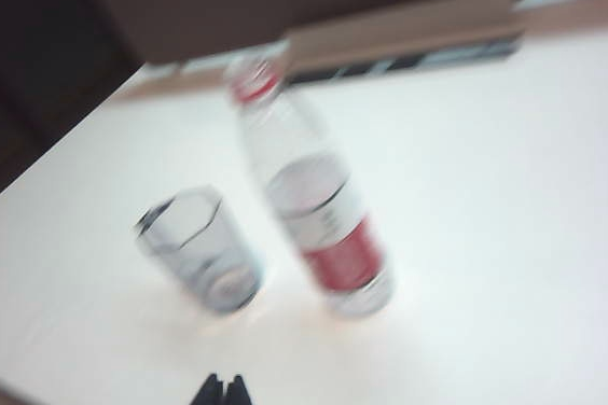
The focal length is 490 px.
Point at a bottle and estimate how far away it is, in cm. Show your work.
Pixel: (313, 195)
Edges: (271, 206), (344, 165)
Apparent size = sqrt((344 - 271)^2 + (206 - 165)^2) = 84 px
Physical size: about 5.7 cm
Depth = focal length * physical size / apparent size = 490 * 5.7 / 84 = 33.2 cm
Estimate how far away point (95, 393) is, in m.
0.46
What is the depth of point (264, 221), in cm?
55.2
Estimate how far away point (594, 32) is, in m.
0.57
